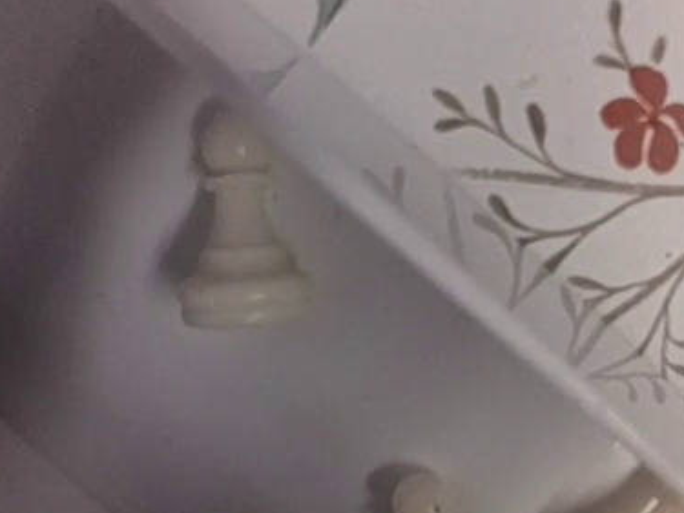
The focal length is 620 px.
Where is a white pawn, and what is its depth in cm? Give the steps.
Pixel: (247, 282)
Endpoints: (245, 123), (245, 324)
Size in pixels = 324 − 123 = 201 px
Actual size ≈ 2.4 cm
Depth = focal length × actual size ÷ size in pixels = 620 × 2.4 ÷ 201 = 7.4 cm
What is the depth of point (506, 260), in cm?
7.7
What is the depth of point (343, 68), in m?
0.071
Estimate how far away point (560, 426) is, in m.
0.083
